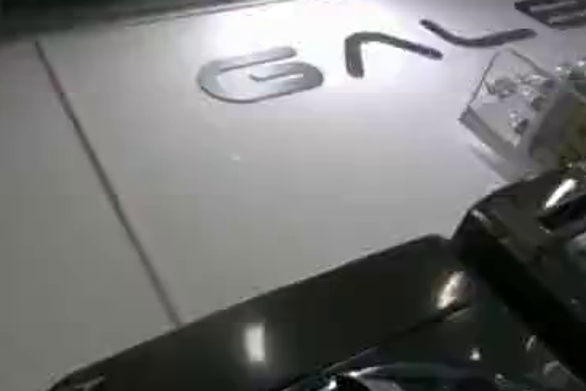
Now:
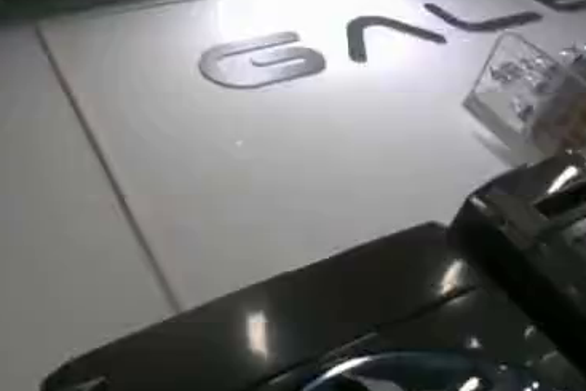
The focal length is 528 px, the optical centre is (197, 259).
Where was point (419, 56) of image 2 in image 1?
[415, 71]
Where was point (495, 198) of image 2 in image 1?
[496, 211]
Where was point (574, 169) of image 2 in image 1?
[572, 182]
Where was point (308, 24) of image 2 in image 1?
[306, 39]
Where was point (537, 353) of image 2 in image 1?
[538, 364]
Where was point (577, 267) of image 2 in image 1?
[579, 279]
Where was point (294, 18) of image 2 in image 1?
[292, 33]
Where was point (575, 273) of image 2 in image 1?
[577, 285]
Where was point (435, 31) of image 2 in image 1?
[431, 46]
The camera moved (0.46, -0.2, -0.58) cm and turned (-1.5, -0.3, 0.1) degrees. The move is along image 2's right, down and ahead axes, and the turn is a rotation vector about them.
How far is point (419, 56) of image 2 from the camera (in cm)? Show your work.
In image 1: (415, 71)
Lens distortion: small
Without the rotation = (415, 71) rotated by (1.5, 0.3, -0.1) degrees = (420, 54)
Shift in y = 54 - 56 = -2 px, too small to triangulate
Estimated depth ~ 242.2 cm
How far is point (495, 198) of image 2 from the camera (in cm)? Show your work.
In image 1: (496, 211)
Lens distortion: small
Without the rotation = (496, 211) rotated by (1.5, 0.3, -0.1) degrees = (500, 196)
Shift in x = 500 - 495 = 5 px, too small to triangulate
Estimated depth ~ 85.6 cm
